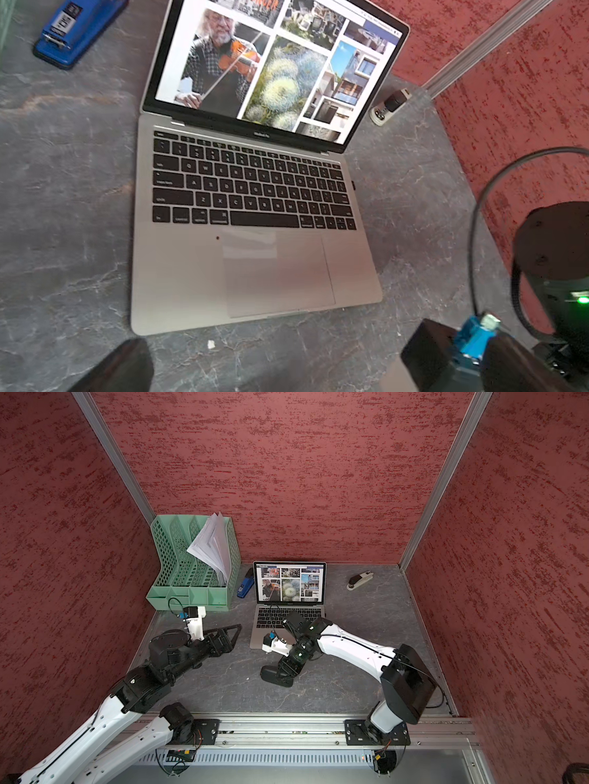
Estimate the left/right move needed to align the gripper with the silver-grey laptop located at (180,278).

Left: 5.0 inches

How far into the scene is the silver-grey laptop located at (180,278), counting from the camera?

12.7 inches

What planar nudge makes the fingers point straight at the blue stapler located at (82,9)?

Left: 9.5 inches; up: 2.1 inches

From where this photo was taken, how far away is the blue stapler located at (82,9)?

14.1 inches

